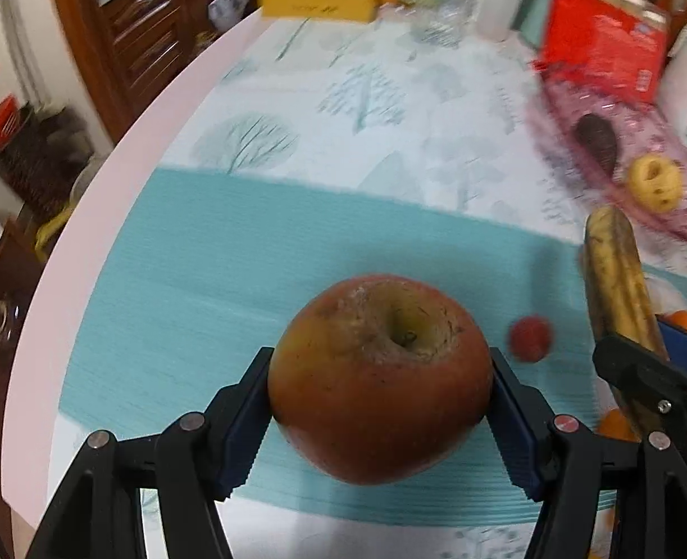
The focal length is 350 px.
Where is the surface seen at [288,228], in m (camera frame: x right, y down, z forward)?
(-0.041, -0.038, 0.251)

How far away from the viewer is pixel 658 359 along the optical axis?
0.262 feet

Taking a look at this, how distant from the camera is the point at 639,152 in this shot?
1.011 feet

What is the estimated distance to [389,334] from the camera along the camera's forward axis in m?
0.090

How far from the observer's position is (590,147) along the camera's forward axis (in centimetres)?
26.9

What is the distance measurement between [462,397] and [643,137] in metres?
0.485

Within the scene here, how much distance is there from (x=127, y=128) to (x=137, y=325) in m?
1.127

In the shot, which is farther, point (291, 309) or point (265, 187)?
point (265, 187)

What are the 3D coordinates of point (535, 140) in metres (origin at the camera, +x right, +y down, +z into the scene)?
(0.209, -0.153, 0.316)

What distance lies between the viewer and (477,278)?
240mm

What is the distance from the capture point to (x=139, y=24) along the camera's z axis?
843mm

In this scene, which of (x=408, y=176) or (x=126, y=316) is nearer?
(x=126, y=316)

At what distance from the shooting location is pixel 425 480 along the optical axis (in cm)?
17.9

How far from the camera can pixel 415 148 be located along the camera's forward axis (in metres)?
0.294

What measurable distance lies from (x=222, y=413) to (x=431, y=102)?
0.358 meters

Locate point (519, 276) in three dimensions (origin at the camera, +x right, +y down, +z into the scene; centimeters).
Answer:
(13.5, -0.1, 24.1)

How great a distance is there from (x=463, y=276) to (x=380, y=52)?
12.83 inches

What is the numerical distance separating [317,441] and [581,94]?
1.544 feet

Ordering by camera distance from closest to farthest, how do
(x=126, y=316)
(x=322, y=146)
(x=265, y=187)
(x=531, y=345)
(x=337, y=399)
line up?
(x=337, y=399) < (x=531, y=345) < (x=126, y=316) < (x=265, y=187) < (x=322, y=146)

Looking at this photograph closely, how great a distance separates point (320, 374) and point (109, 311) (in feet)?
0.721

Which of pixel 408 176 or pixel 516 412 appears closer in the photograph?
pixel 516 412

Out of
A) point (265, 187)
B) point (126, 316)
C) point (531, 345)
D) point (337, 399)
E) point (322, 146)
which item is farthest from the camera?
point (322, 146)

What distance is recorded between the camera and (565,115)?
0.311 metres
